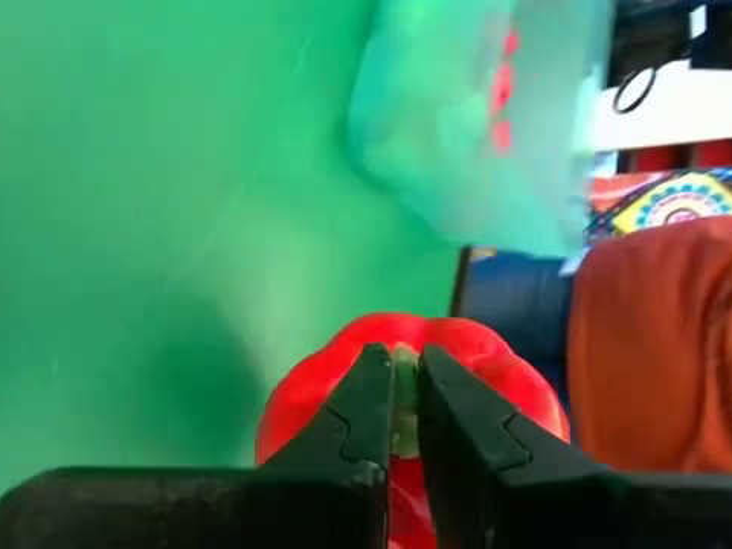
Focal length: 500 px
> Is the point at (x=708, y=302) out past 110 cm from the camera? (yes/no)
no
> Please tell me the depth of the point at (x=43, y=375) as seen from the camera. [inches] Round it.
5
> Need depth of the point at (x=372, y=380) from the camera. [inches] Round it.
3
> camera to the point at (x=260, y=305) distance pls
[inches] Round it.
7
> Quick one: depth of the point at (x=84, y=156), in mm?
121
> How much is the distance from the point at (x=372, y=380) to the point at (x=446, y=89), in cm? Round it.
13
